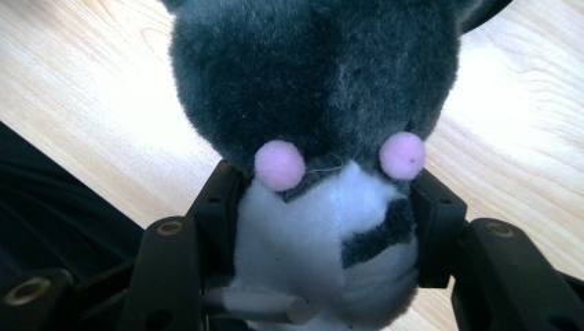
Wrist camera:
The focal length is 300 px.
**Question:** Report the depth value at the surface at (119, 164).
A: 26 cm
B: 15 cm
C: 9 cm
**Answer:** A

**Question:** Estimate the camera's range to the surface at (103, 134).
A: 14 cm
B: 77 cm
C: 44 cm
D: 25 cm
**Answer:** D

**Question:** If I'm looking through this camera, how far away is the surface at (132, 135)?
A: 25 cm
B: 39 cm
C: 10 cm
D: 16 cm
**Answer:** A

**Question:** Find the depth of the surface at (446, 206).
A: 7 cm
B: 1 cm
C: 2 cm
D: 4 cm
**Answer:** A

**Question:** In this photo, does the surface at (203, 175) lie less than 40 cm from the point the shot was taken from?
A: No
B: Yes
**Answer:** B

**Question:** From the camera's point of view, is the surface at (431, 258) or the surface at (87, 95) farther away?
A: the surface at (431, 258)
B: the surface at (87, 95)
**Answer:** B

